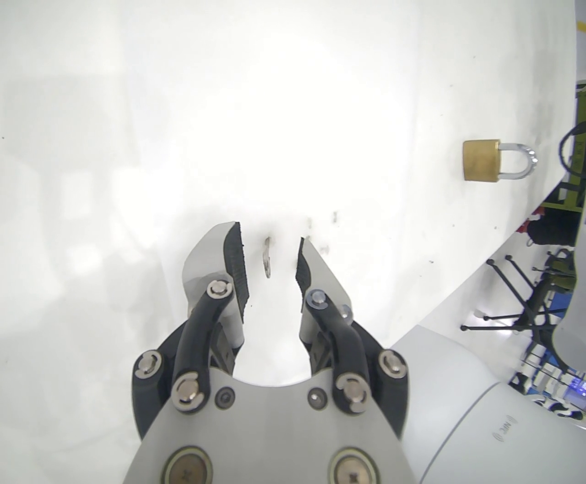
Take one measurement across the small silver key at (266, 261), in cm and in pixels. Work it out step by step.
Real size ~ 2.9 cm
Edges: (266, 238), (266, 277)
Size in pixels = 277 - 238 = 39 px
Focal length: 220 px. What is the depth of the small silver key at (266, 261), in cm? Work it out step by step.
Distance from the camera = focal length * real size / size in pixels = 220 * 2.9 / 39 = 16.4 cm
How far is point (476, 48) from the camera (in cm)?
19.6
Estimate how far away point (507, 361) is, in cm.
328.3
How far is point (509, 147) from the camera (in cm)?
19.5
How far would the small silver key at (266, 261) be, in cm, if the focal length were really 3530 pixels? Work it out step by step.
Distance from the camera = focal length * real size / size in pixels = 3530 * 2.9 / 39 = 262.5 cm
